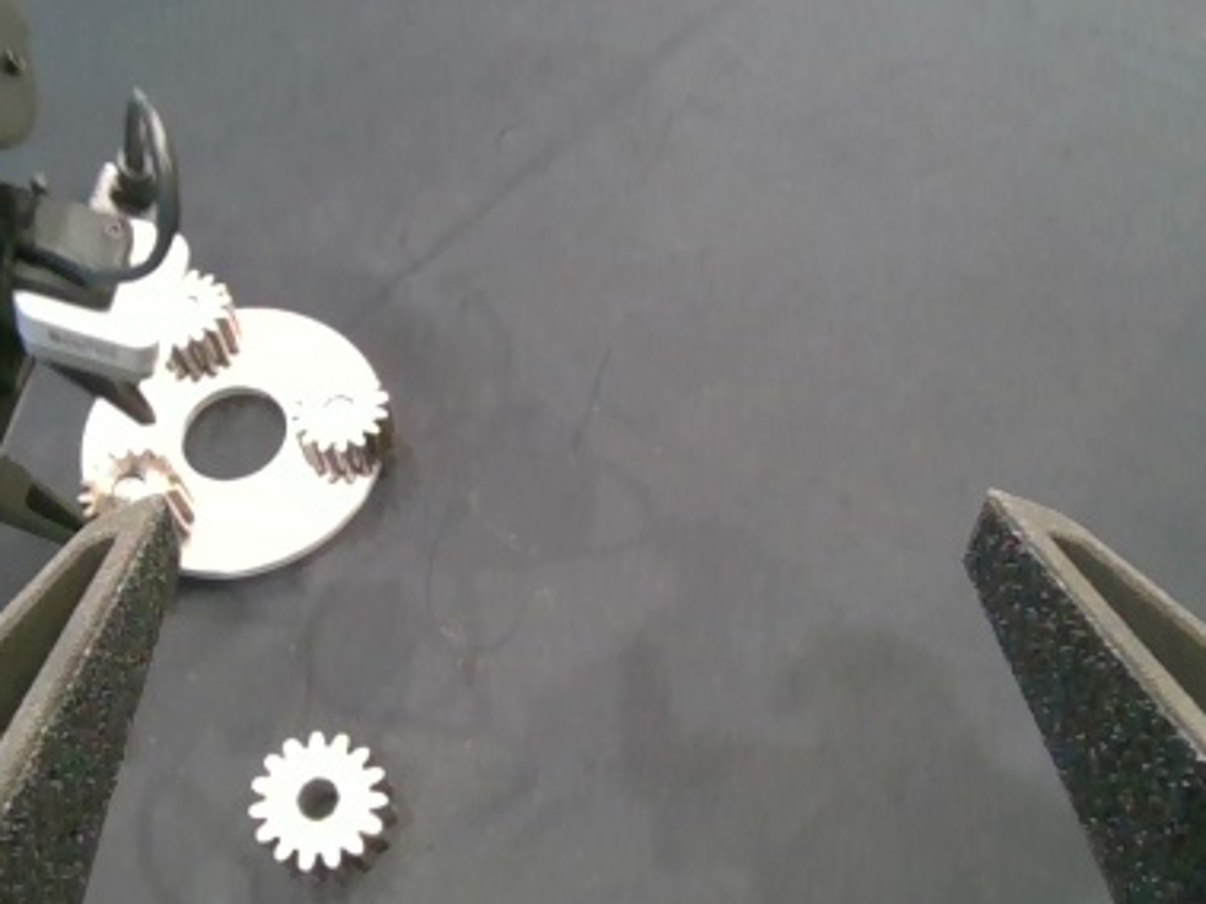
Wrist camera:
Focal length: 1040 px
Of the smaller gear seen at column 342, row 424 and the small ridged gear seen at column 326, row 797, the smaller one in real life is the smaller gear.
From the smaller gear seen at column 342, row 424, the spot where the small ridged gear seen at column 326, row 797 is lies, in the camera's frame, 2mm to the left, 151mm down and 33mm back.
To sit at the horizontal centre of the frame, the white disc should move right.
